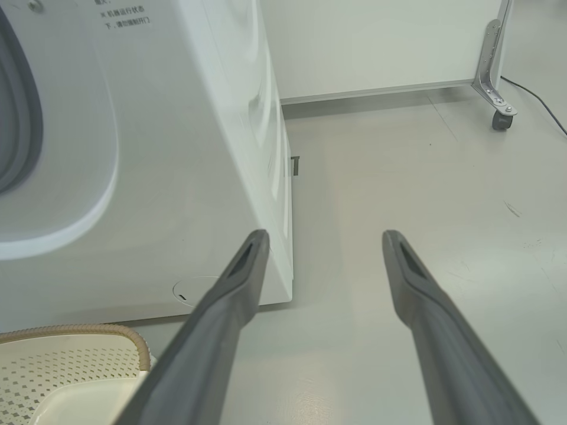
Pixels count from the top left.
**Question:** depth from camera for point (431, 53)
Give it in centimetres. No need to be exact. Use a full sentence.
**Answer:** Looking through the camera, point (431, 53) is about 74 cm away.

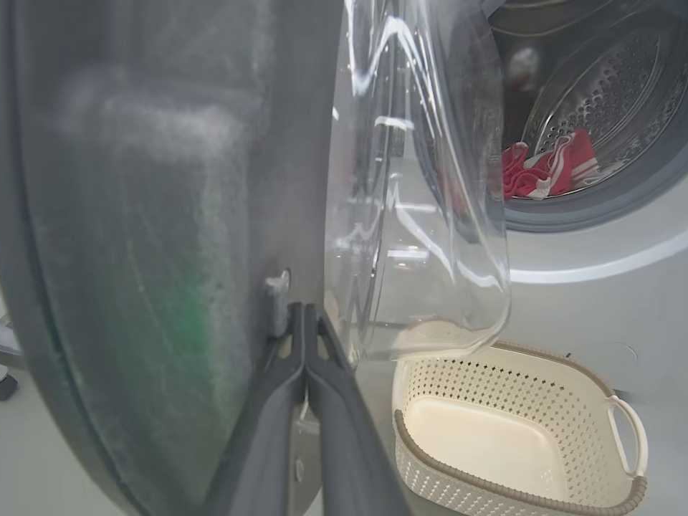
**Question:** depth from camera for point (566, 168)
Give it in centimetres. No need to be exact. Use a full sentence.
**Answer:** Looking through the camera, point (566, 168) is about 52 cm away.

